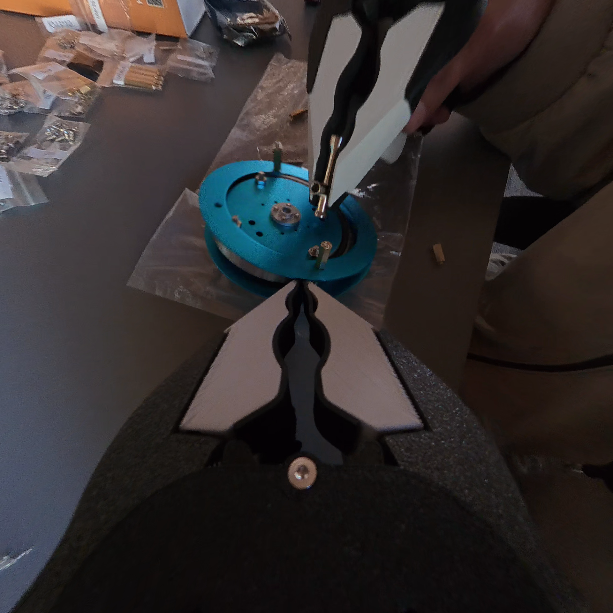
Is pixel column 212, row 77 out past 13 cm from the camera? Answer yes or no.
yes

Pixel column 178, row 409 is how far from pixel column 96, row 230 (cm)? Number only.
19.5

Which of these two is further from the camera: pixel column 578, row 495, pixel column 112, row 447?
pixel column 578, row 495

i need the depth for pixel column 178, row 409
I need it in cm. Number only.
6.8

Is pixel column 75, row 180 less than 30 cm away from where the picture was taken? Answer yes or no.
yes

